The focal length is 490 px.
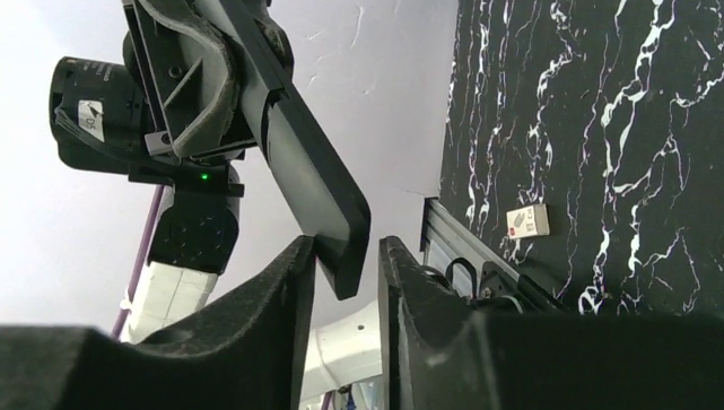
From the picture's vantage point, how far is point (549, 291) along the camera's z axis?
49.7cm

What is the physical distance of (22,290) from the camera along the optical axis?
722 millimetres

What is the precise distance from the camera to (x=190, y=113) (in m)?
0.23

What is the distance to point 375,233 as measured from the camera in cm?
81.2

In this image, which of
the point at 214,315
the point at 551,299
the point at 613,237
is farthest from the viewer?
the point at 551,299

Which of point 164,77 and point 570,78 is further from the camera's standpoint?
point 570,78

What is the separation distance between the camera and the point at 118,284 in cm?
74.8

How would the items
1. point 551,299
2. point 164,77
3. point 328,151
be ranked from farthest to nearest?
point 551,299
point 164,77
point 328,151

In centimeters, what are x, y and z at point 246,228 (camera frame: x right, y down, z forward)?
(-17.6, 3.6, 75.6)

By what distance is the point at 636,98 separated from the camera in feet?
1.24

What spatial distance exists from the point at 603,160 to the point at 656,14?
122mm

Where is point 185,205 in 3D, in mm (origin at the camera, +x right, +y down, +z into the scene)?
(-129, 0, 362)

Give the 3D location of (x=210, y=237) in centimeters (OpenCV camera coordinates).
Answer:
(-11.5, 2.5, 37.4)

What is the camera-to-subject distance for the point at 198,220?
0.37m

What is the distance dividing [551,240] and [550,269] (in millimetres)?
30

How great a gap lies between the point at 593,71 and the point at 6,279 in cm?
80.6

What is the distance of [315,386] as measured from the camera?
496mm

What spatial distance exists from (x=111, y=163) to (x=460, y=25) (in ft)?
1.75

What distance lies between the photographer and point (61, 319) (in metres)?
0.75

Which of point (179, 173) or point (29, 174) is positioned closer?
point (179, 173)

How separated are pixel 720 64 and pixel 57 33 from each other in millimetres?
718

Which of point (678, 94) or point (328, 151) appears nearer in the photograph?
point (328, 151)

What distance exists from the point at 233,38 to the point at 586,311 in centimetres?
39.3
